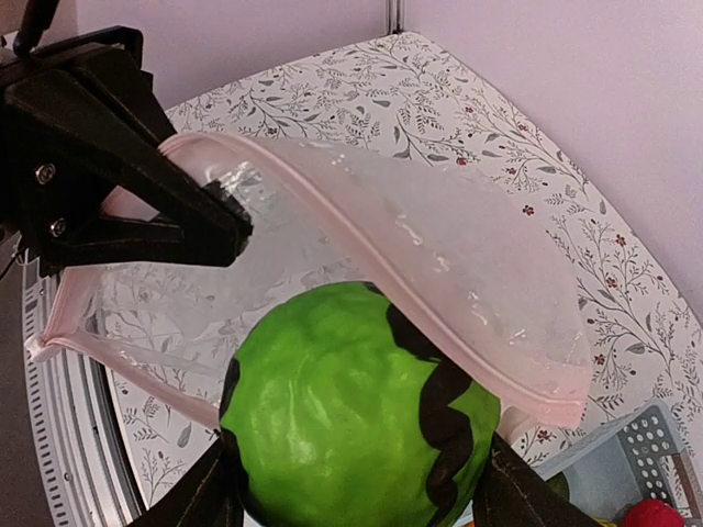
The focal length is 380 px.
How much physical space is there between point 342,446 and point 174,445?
36.2cm

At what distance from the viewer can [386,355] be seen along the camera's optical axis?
0.074 m

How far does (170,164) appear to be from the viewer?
84mm

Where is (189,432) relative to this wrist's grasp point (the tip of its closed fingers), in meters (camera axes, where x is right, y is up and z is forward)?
(-0.173, -0.127, 0.245)

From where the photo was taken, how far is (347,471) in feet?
0.212

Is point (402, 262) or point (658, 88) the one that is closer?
point (402, 262)

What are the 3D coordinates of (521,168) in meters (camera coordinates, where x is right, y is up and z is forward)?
(0.243, 0.133, 0.493)

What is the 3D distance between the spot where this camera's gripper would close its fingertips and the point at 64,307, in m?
0.113

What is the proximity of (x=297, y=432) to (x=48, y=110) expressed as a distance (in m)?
0.098

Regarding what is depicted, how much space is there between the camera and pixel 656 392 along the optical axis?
322mm

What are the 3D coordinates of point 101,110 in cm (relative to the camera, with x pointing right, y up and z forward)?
(-6.7, 4.0, 7.8)

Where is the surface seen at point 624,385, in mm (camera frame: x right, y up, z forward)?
(309, -142, 332)

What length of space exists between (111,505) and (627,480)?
563mm

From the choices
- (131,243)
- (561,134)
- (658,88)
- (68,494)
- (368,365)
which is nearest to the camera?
(368,365)

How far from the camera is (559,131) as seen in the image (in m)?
0.509

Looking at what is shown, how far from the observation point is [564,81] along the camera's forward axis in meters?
0.452

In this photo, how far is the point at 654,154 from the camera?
36.5 centimetres

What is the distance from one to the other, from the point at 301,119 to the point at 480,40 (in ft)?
1.157

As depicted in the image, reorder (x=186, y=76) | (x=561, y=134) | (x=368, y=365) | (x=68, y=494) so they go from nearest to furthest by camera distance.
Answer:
(x=368, y=365) → (x=68, y=494) → (x=561, y=134) → (x=186, y=76)

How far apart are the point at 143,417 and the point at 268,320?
37.1cm

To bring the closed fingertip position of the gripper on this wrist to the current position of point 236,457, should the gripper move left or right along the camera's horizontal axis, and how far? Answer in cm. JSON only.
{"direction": "left", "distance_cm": 2.8}

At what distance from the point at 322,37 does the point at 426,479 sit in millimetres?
833

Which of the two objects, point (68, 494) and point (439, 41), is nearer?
point (68, 494)

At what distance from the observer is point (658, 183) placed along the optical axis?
37.6 centimetres

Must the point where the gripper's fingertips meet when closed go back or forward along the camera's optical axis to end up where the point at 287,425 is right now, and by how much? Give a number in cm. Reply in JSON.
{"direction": "back", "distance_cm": 2.5}

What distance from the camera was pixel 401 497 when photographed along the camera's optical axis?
6.5 centimetres

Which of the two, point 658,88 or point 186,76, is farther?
point 186,76
